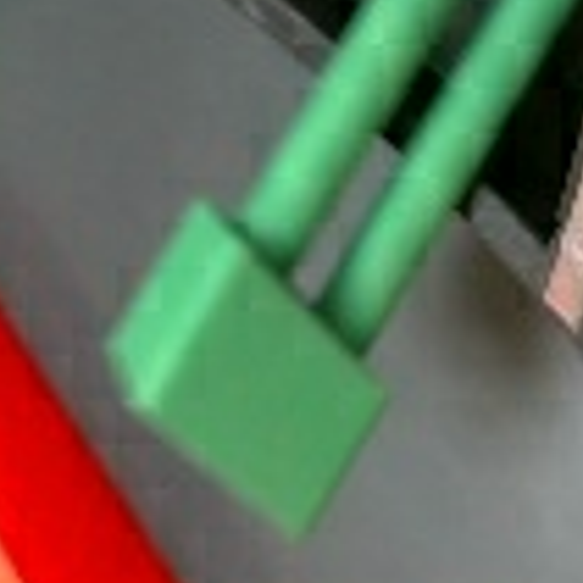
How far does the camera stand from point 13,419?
0.981 feet

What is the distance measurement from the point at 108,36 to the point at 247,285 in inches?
7.17

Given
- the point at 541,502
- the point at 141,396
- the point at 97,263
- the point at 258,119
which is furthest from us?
the point at 97,263

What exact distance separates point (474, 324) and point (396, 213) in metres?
0.078

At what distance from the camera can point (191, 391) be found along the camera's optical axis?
0.458 ft

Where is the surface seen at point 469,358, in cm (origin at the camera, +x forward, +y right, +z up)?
(22.5, 4.6, -1.3)

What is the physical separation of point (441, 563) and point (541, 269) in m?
0.099

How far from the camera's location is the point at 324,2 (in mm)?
207

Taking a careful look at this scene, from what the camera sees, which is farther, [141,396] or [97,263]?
[97,263]

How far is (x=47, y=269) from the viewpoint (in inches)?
12.64

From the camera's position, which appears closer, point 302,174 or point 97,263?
point 302,174

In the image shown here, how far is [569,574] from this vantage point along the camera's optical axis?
21.2 cm

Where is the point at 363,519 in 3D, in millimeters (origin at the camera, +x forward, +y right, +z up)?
(246, 20, -48)

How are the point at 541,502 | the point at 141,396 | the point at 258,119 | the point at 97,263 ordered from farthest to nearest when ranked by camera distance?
1. the point at 97,263
2. the point at 258,119
3. the point at 541,502
4. the point at 141,396

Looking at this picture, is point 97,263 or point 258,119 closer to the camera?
point 258,119

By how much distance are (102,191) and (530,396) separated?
15.8 cm

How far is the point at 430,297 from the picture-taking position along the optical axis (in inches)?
9.11

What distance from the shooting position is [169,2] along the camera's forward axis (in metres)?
0.283

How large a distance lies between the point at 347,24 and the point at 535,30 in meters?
0.062

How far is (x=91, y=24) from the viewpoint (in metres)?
0.304

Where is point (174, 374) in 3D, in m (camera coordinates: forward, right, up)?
(0.138, -0.018, -0.010)

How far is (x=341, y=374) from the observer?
15.1cm

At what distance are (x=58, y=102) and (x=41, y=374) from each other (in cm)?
7.5
